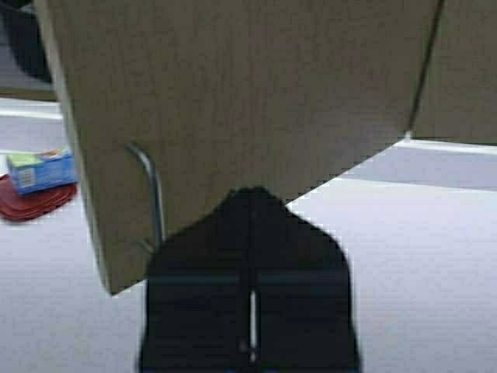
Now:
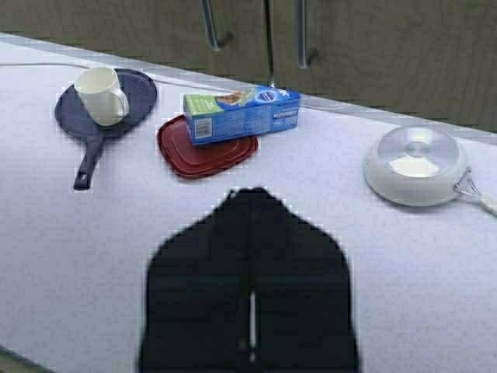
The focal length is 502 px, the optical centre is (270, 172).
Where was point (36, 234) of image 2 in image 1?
out of view
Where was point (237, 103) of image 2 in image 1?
[54, 157]
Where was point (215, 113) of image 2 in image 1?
[36, 163]
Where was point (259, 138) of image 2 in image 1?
[77, 185]
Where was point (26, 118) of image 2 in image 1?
out of view
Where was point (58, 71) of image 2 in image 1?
out of view
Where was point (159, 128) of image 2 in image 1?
out of view
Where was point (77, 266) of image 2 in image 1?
out of view
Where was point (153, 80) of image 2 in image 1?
out of view
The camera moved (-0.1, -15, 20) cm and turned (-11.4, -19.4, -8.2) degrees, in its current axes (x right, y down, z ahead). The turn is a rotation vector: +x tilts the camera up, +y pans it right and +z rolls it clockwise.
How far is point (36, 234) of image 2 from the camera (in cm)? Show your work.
Same point in image 1: out of view, so can't triangulate
Depth by eye ≈ 73.1 cm
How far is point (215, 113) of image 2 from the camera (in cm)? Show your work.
Same point in image 1: (36, 163)
Lens distortion: small
With the camera's turn undone = (36, 163) rotated by (11.4, 19.4, 8.2) degrees = (227, 46)
Parallax in y = 46 − 113 = -67 px
Pixels from centre = 46 − 172 = -126 px
Depth = (focal length × move down − pixels from centre × move ahead) ÷ parallax = (502 × (-15) − (-126) × 20) ÷ (-67) = (-7530 − (-2520)) ÷ (-67) = -5010 ÷ (-67) = 74.8 cm
